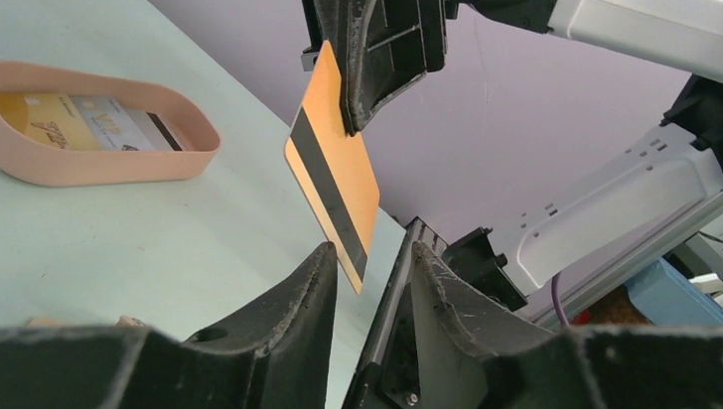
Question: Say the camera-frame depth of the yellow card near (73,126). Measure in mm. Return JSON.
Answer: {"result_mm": 359}

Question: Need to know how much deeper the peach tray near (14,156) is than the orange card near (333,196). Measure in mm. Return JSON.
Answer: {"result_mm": 160}

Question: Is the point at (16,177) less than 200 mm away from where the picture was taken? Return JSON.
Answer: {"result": false}

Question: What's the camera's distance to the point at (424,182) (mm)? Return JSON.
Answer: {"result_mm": 745}

